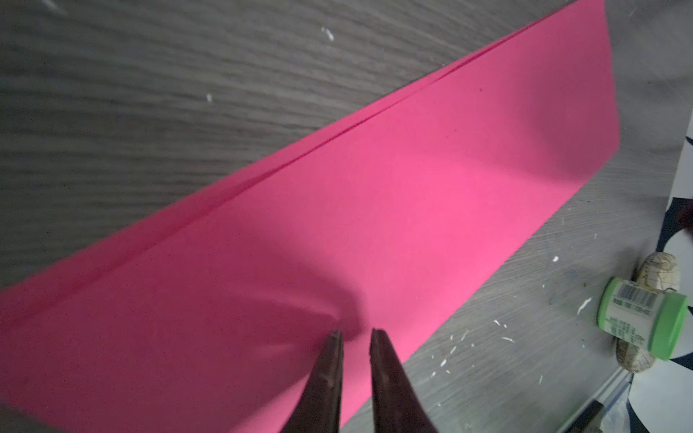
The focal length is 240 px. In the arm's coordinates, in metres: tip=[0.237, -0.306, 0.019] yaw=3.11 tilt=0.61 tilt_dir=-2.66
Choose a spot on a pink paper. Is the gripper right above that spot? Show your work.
Pink paper: pixel (167, 332)
Spot straight below the gripper: (351, 344)
Offset right in the image ≈ -0.056 m
Offset up in the image ≈ 0.025 m
Image right, in the arm's axes = (cos(yaw), sin(yaw)) = (cos(3.11), sin(3.11)) = (-1.000, 0.032)
Image up, in the arm's axes = (-sin(yaw), cos(yaw)) = (-0.032, -1.000)
Move = offset right × image right + offset up × image up = -0.056 × (-1.000, 0.032) + 0.025 × (-0.032, -1.000) = (0.055, -0.027) m
Target = tip + move = (0.237, -0.306) + (0.055, -0.027) = (0.292, -0.333) m
Length of the move = √(0.055² + (-0.027)²) = 0.061 m
Lined up (within 0.02 m)? 0.061 ≥ 0.02, so no
